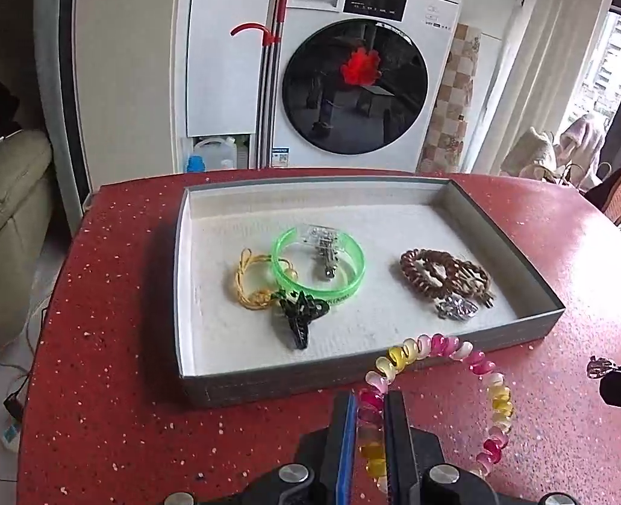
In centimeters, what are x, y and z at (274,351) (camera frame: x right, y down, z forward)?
(-2.5, 6.5, 24.1)

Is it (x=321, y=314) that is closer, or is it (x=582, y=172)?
(x=321, y=314)

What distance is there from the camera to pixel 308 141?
125.1cm

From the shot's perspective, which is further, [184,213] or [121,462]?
[184,213]

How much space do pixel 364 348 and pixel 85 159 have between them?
938mm

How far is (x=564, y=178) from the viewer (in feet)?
2.677

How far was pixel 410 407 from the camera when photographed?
8.44 inches

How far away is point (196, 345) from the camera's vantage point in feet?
0.792

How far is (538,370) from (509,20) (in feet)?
5.125

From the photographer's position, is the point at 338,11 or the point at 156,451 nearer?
the point at 156,451

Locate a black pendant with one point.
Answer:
[299, 316]

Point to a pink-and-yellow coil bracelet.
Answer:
(499, 406)

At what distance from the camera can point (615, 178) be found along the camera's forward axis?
684 millimetres

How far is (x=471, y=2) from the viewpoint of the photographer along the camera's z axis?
3.635 feet

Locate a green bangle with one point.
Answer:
[317,268]

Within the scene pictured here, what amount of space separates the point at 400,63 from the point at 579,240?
0.943 metres

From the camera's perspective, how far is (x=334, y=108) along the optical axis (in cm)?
119.3

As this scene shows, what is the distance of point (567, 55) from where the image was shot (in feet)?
2.794

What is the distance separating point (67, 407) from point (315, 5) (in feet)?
3.756

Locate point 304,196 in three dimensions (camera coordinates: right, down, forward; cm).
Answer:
(-0.7, -5.7, 37.4)
